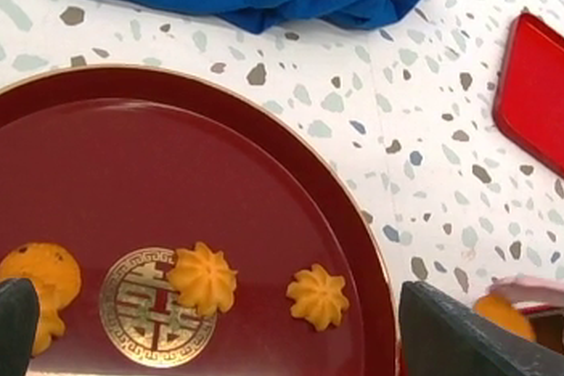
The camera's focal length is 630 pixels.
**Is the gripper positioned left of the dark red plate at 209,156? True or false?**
False.

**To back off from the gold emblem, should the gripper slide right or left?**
right

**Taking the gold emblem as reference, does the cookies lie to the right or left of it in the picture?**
right

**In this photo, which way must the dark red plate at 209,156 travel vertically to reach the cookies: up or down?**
down

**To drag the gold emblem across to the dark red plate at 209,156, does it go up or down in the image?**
up

